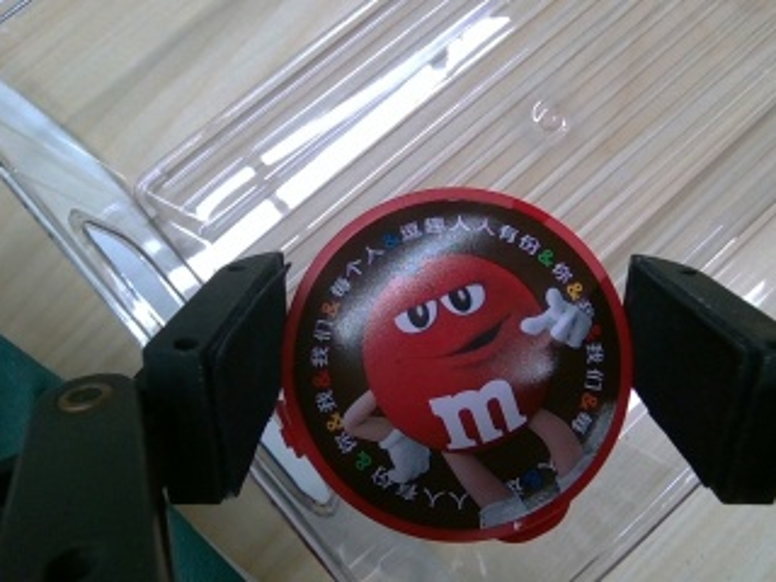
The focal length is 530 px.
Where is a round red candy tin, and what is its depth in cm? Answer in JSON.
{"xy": [454, 350], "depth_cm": 8.6}
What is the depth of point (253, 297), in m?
0.09
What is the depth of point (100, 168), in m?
0.18
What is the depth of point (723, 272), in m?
0.18
